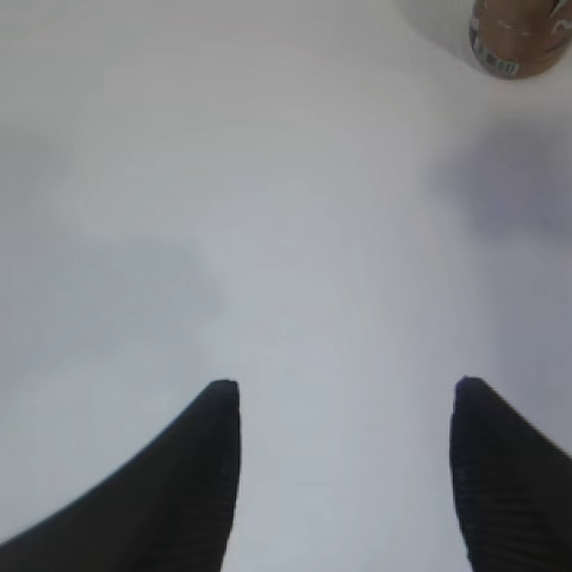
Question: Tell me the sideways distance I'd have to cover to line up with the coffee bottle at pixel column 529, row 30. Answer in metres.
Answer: right by 0.093m

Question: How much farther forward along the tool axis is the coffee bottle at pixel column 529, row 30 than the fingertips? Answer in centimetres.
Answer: 21.5cm

